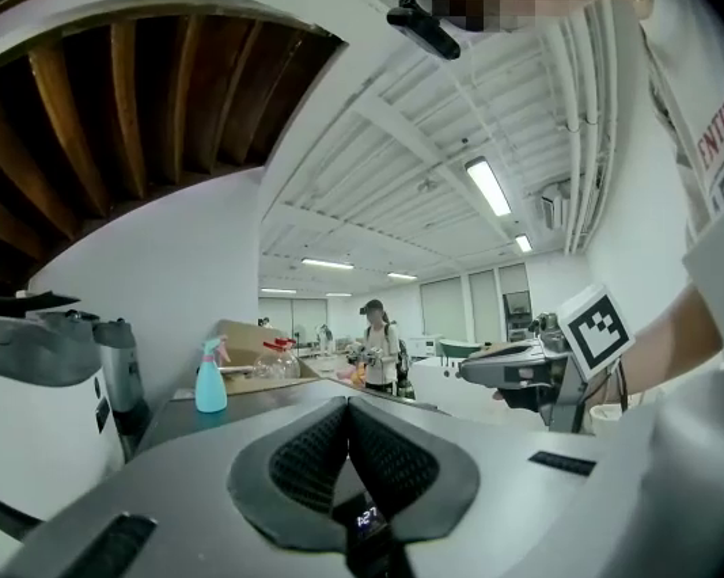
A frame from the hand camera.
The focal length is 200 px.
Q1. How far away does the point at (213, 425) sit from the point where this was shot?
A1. 1.1 feet

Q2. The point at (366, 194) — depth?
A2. 8.3 feet

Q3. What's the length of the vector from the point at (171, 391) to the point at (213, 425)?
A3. 4.1 feet

